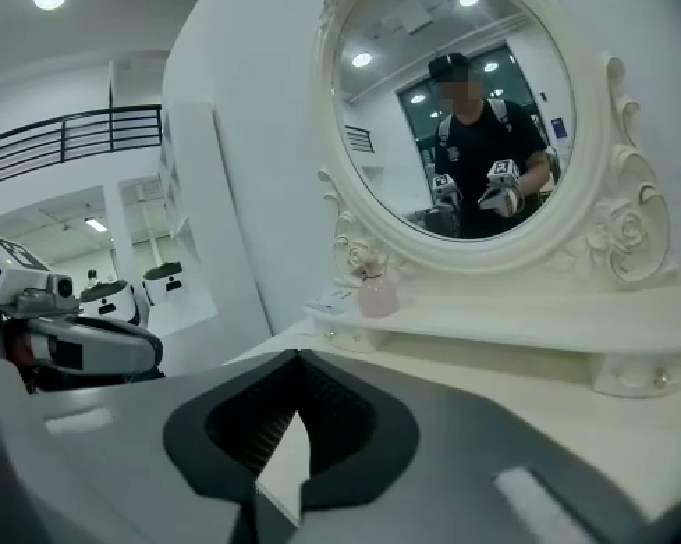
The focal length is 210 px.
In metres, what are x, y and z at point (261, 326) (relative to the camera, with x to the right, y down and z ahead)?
(-0.480, 0.346, 1.224)

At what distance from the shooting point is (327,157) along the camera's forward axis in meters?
0.460

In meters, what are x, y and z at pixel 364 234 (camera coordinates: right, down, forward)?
(0.056, -0.087, 0.487)

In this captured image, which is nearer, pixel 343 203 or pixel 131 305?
pixel 343 203

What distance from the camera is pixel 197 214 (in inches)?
37.35

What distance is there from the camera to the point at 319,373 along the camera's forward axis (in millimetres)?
90

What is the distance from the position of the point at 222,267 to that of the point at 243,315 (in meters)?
0.314

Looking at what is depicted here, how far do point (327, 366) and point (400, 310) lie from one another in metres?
0.344

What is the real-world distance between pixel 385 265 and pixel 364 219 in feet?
0.379

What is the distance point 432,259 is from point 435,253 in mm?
12

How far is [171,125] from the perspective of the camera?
0.777 metres

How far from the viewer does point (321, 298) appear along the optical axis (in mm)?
548

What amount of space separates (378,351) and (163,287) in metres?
3.090

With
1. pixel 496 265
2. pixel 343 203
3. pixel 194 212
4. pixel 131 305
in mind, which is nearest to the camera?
pixel 496 265

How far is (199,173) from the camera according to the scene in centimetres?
91.9

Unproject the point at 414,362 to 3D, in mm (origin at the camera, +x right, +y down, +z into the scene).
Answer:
(144, 174, 392)

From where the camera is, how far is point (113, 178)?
212.2 cm

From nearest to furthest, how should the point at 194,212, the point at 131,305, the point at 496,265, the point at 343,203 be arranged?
the point at 496,265, the point at 343,203, the point at 194,212, the point at 131,305

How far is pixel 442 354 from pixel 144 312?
152.11 inches

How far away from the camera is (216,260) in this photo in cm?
104.4

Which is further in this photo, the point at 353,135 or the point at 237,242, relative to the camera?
the point at 237,242

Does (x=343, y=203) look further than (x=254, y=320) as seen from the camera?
No

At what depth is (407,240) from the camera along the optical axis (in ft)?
1.383
